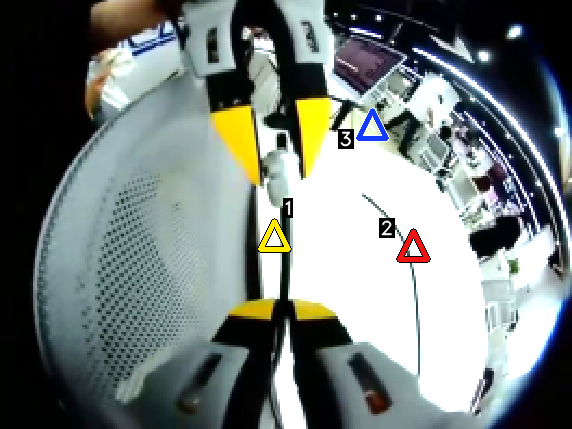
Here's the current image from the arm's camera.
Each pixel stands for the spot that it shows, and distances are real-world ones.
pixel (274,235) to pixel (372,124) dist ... 406.9 centimeters.
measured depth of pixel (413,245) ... 43.4 centimeters.
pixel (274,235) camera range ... 31.2 centimeters.
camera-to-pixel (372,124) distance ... 334.7 centimeters.
